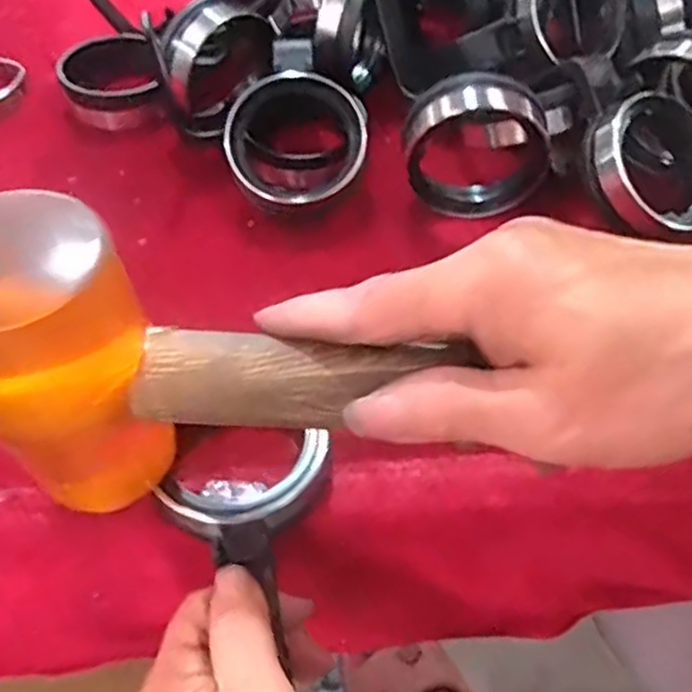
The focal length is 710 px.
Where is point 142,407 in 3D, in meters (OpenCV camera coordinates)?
(-0.061, 0.018, 0.210)

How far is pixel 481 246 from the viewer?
0.18m

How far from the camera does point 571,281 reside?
0.17 m

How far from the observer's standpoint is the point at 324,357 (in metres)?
0.21

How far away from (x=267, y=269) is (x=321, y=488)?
12.8 centimetres

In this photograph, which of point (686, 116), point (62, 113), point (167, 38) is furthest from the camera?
point (62, 113)

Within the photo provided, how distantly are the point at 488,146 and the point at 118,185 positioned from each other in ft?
0.68

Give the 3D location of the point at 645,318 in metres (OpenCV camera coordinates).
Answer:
(0.071, -0.006, 0.169)

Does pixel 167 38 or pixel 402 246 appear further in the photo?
pixel 167 38

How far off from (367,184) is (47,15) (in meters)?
0.32

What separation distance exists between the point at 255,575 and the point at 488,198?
0.22m

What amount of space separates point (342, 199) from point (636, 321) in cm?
23.5

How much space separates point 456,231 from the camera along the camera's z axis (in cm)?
36.6

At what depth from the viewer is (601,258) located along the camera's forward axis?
18.0cm

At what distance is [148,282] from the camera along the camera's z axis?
349 mm

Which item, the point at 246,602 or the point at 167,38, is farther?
the point at 167,38

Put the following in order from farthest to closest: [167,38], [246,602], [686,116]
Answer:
[167,38] → [686,116] → [246,602]

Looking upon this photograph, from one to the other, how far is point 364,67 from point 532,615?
1.114ft

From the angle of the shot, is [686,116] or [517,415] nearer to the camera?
[517,415]

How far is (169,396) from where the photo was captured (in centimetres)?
21.0

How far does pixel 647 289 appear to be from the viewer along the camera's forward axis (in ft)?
0.57

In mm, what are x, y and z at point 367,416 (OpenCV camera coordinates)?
(6, 20, 199)

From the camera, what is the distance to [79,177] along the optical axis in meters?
0.40
